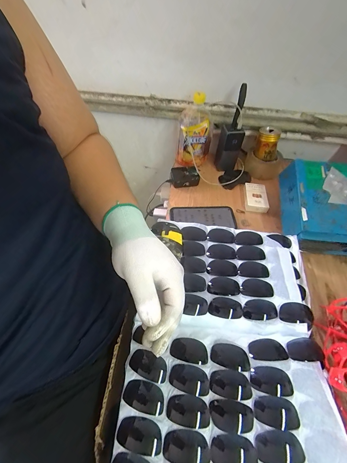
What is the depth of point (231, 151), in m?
0.644
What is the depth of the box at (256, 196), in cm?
62.4
